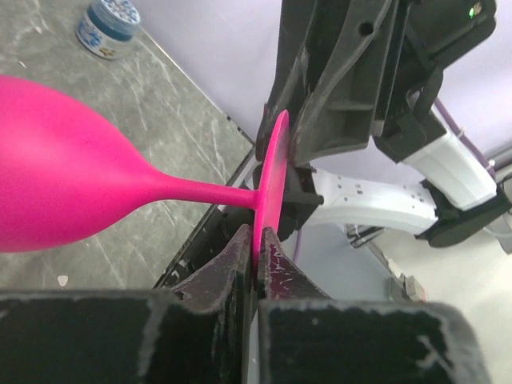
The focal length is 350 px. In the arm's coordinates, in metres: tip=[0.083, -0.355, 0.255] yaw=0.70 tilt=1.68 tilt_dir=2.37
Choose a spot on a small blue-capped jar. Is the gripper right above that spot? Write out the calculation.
Small blue-capped jar: at (107, 28)
Where the gripper would land: (52, 379)
Gap right in the picture ≈ -0.138 m (measured in the arm's xy plane; from this camera angle, the point appears right of the landing spot)
Gap up in the picture ≈ 0.391 m
Picture right, in the arm's axes = (cos(yaw), sin(yaw)) = (cos(0.70), sin(0.70)) = (0.765, 0.644)
Picture up, in the arm's axes = (-sin(yaw), cos(yaw)) = (-0.644, 0.765)
Move = gap right × picture right + gap up × picture up = -0.138 × (0.765, 0.644) + 0.391 × (-0.644, 0.765) = (-0.357, 0.210) m
Target = tip + move = (0.083, -0.355) + (-0.357, 0.210) = (-0.274, -0.145) m
Distance to move = √((-0.357)² + 0.210²) = 0.414 m
Lined up (within 0.02 m)? 0.414 ≥ 0.02, so no
